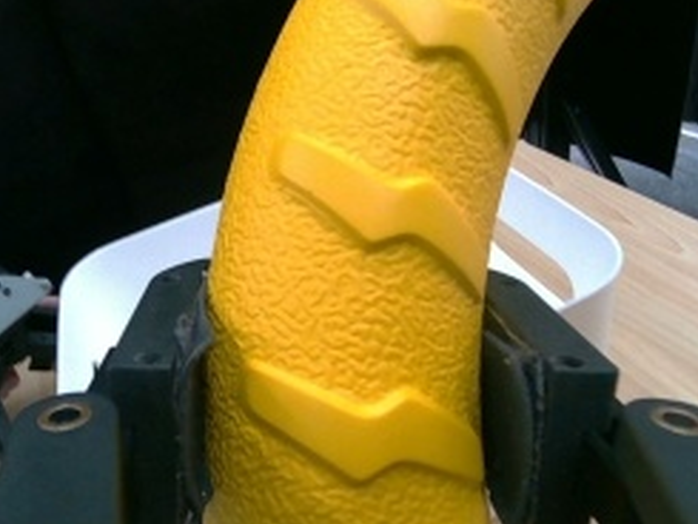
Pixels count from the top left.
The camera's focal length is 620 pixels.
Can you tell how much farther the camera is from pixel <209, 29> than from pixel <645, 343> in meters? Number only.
0.816
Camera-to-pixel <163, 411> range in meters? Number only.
0.072
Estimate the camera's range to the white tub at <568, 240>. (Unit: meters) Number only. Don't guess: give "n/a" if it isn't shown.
0.321
